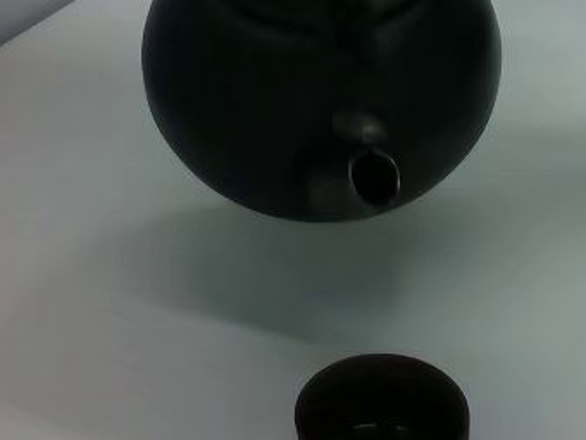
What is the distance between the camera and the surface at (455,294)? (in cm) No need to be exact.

Around 40 centimeters

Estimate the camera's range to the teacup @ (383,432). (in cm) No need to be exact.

Around 34 centimeters

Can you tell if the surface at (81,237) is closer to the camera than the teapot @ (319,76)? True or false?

False

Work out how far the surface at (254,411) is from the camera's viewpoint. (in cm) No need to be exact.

Around 36 centimeters

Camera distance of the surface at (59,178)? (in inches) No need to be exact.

Around 20 inches

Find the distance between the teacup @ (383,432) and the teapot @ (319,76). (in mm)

Around 115 millimeters

